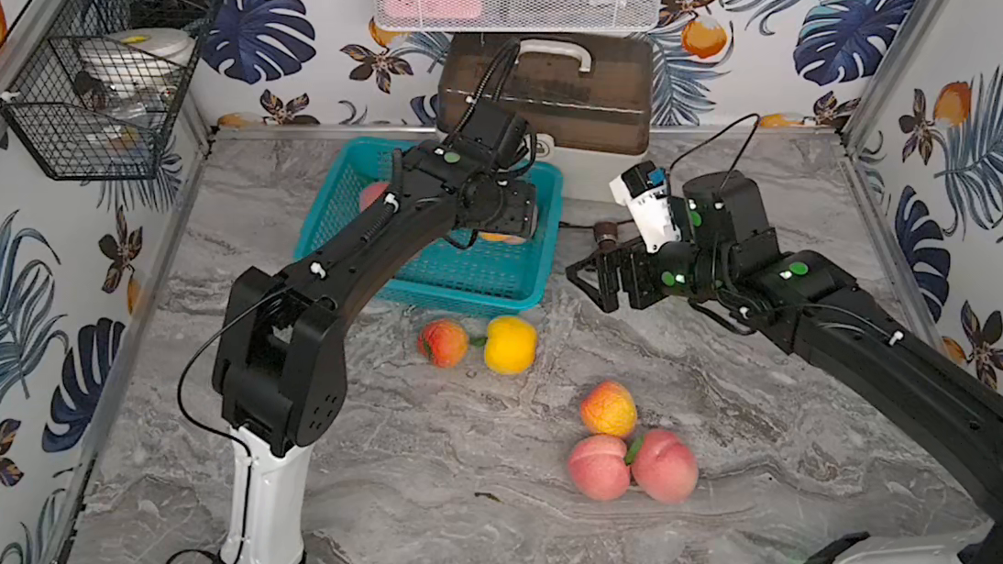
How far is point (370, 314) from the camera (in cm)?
100.4
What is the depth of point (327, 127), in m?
1.294
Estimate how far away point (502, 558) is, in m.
0.804
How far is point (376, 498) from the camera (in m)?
0.845
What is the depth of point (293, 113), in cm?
126.5
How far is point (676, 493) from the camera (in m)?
0.807
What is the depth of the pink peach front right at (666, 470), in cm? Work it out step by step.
Physical span: about 8.1 cm
Edges: (641, 445), (691, 495)
Span in pixels = sqrt((691 - 641)^2 + (495 - 445)^2) = 71 px
Focal length: about 680 px
Distance = focal length * physical span / span in pixels = 680 * 8.1 / 71 = 77.6 cm
